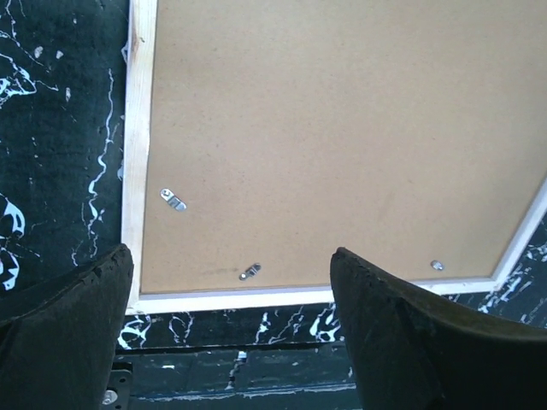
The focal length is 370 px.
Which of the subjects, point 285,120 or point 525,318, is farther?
point 525,318

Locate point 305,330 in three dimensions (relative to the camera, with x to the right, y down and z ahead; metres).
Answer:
(0.035, 0.141, 0.416)

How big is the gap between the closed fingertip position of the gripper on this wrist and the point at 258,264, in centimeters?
18.9

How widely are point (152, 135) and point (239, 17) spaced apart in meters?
0.10

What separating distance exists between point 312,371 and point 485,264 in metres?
0.24

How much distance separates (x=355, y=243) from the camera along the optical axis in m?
0.36

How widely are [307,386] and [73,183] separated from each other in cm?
37.2

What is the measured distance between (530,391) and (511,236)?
448 mm

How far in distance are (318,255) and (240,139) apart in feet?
0.47

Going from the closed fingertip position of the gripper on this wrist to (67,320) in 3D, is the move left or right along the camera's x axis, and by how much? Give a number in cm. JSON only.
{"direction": "left", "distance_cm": 3.4}

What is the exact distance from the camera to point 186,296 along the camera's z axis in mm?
316

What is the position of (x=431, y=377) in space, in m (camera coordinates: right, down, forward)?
(0.031, 0.035, 0.077)

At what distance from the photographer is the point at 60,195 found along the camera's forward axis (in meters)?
0.26

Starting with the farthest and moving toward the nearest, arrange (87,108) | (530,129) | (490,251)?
(490,251), (530,129), (87,108)

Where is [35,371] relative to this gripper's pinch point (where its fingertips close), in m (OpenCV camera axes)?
(-0.033, 0.016, -0.076)

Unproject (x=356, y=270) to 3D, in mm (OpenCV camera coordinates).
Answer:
(26, 21, 122)

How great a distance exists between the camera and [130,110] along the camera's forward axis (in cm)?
22.9

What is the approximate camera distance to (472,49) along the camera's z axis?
1.020 feet

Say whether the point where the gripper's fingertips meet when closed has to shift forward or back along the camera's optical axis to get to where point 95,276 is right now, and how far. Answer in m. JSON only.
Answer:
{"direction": "back", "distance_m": 0.043}

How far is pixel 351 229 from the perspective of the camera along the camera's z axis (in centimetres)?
35.4

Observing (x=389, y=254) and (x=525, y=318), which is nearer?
(x=389, y=254)

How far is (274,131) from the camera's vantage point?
28.1 cm

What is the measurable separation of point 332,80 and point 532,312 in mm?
502

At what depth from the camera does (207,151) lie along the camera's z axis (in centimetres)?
27.0

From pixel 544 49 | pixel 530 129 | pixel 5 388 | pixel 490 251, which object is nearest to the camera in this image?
pixel 5 388

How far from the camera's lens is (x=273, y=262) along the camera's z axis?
1.115 ft
